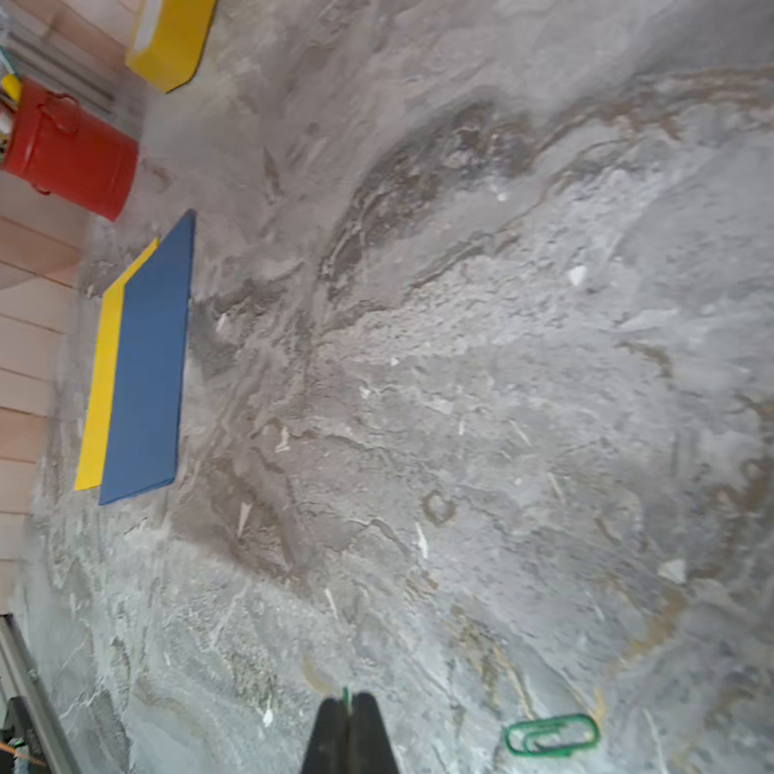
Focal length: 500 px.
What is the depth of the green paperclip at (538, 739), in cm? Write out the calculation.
Physical span ≈ 2.8 cm
Opposite edges: (505, 745), (599, 731)
Span in the image = √((599 - 505)² + (745 - 731)²) = 95 px
Distance from the camera = focal length · physical span / span in the image = 500 · 2.8 / 95 = 14.7 cm
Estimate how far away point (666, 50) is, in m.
0.151
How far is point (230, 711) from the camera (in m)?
0.262
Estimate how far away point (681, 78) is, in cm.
14.7
